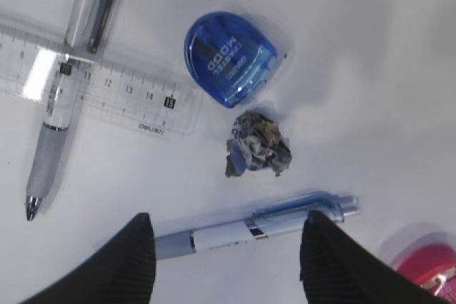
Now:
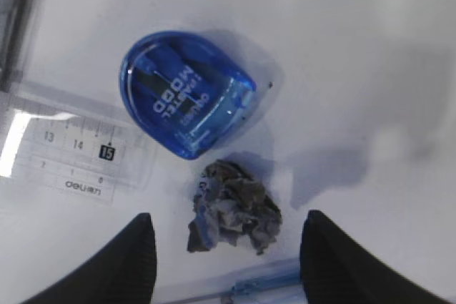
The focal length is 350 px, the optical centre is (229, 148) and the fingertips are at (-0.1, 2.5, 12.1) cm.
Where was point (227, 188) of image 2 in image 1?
[254, 130]
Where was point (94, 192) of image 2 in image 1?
[159, 132]
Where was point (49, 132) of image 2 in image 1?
[129, 86]
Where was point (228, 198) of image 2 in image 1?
[256, 135]
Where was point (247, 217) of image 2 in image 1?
[268, 150]
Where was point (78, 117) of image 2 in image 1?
[150, 75]
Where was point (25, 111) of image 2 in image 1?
[113, 70]
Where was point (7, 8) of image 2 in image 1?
out of view
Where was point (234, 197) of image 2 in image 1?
[259, 137]
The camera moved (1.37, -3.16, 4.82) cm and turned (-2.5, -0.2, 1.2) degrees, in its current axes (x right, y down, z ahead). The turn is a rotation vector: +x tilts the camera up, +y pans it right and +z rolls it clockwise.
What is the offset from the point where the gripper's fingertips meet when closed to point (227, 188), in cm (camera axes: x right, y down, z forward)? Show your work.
Same point in image 1: (254, 130)
Lens distortion: small
With the camera's turn undone = (254, 130) rotated by (2.5, 0.2, -1.2) degrees = (255, 114)
Disparity in y = 114 − 188 = -74 px
Pixels from centre = 114 − 148 = -34 px
Depth = (focal length × move down − pixels from centre × move ahead) / disparity = (350 × (-3.16) − (-34) × 4.82) / (-74) = (-1106 − (-163.88)) / (-74) = -942.12 / (-74) = 12.7 cm
Right of the camera = (x − centre x) × depth / focal length = (227 − 229) × 12.7 / 350 = -0.1 cm
Down from the camera = (y − centre y) × depth / focal length = (188 − 148) × 12.7 / 350 = 1.5 cm
Offset = (right, down, depth) − fingertips = (-0.1, 1.5, 12.7) − (-0.1, 2.5, 12.1) = (0.0, -1.0, 0.6) cm
Between the fingers? maybe
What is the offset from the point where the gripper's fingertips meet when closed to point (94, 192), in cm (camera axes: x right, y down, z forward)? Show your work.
Same point in image 1: (159, 132)
Lens distortion: small
With the camera's turn undone = (159, 132) rotated by (2.5, 0.2, -1.2) degrees = (160, 118)
Disparity in y = 118 − 192 = -74 px
Pixels from centre = 118 − 148 = -30 px
Depth = (focal length × move down − pixels from centre × move ahead) / disparity = (350 × (-3.16) − (-30) × 4.82) / (-74) = (-1106 − (-144.6)) / (-74) = -961.4 / (-74) = 13.0 cm
Right of the camera = (x − centre x) × depth / focal length = (94 − 229) × 13.0 / 350 = -5.0 cm
Down from the camera = (y − centre y) × depth / focal length = (192 − 148) × 13.0 / 350 = 1.6 cm
Offset = (right, down, depth) − fingertips = (-5.0, 1.6, 13.0) − (-0.1, 2.5, 12.1) = (-4.9, -0.9, 0.9) cm
Between the fingers? maybe
